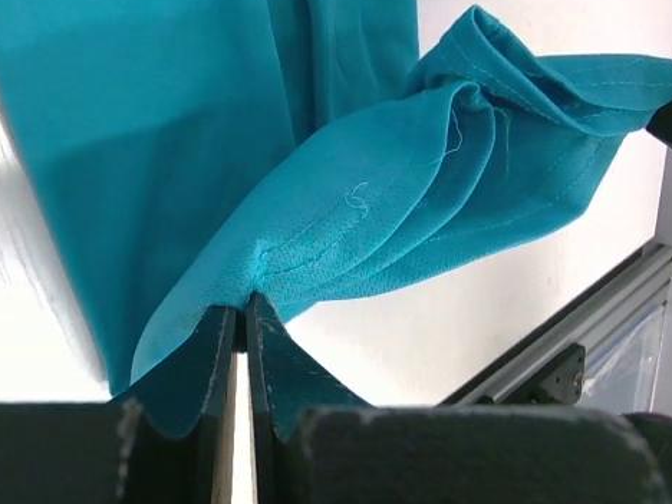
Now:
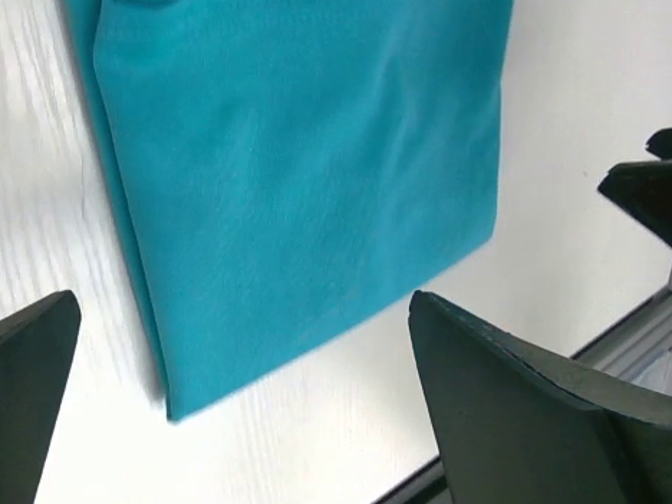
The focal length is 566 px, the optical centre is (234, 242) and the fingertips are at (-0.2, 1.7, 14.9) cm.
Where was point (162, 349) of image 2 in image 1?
[92, 335]
